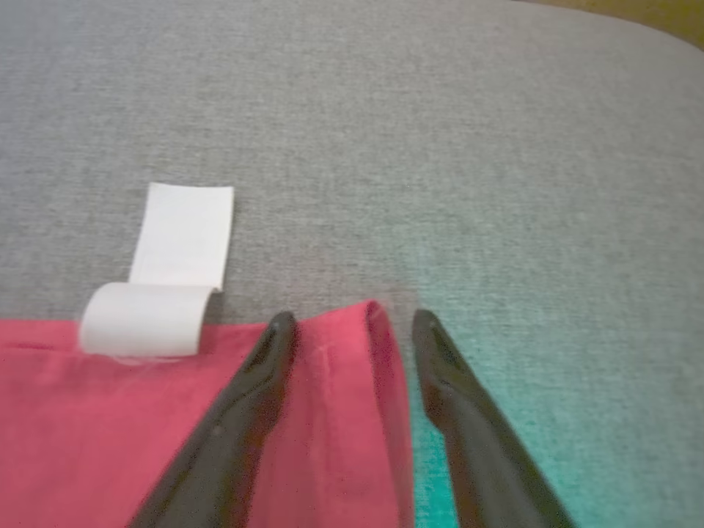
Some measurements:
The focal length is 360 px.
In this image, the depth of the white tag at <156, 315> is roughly 9.4 cm.
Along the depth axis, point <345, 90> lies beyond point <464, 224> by 2.3 cm.
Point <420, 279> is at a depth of 11.0 cm.
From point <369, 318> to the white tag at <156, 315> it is 5.7 cm.
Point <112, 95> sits 13.1 cm from the camera.
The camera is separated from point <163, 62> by 14.2 cm.
